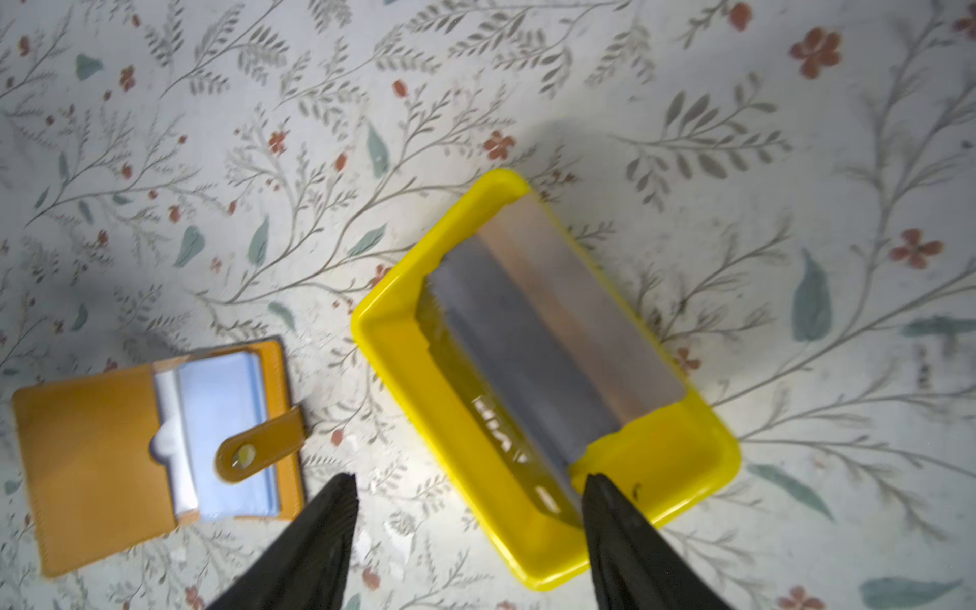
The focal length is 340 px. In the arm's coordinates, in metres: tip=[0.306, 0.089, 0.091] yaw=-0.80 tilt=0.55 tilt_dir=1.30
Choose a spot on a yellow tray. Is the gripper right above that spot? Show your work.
Yellow tray: pixel (412, 370)
Going straight down, the gripper lands at: (515, 404)
Offset right in the image ~ -0.045 m
Offset up in the image ~ 0.018 m
Image right, in the arm's axes = (cos(yaw), sin(yaw)) = (cos(-0.80), sin(-0.80)) = (0.697, -0.717)
Image up, in the arm's axes = (-sin(yaw), cos(yaw)) = (0.717, 0.697)
Move = offset right * image right + offset up * image up = -0.045 * (0.697, -0.717) + 0.018 * (0.717, 0.697) = (-0.018, 0.045) m
Target = tip + move = (0.306, 0.089) + (-0.018, 0.045) = (0.288, 0.134) m
Distance to move = sqrt((-0.018)**2 + 0.045**2) = 0.048 m
Lined up (within 0.02 m)? 0.048 >= 0.02, so no
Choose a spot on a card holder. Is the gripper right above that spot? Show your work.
Card holder: pixel (89, 454)
Going straight down, the gripper lands at: (515, 404)
Offset right in the image ~ -0.250 m
Offset up in the image ~ -0.036 m
Image right, in the arm's axes = (cos(yaw), sin(yaw)) = (cos(-0.80), sin(-0.80)) = (0.697, -0.717)
Image up, in the arm's axes = (-sin(yaw), cos(yaw)) = (0.717, 0.697)
Move = offset right * image right + offset up * image up = -0.250 * (0.697, -0.717) + (-0.036) * (0.717, 0.697) = (-0.200, 0.154) m
Target = tip + move = (0.306, 0.089) + (-0.200, 0.154) = (0.106, 0.243) m
Distance to move = sqrt((-0.200)**2 + 0.154**2) = 0.252 m
Lined up (within 0.02 m)? 0.252 >= 0.02, so no
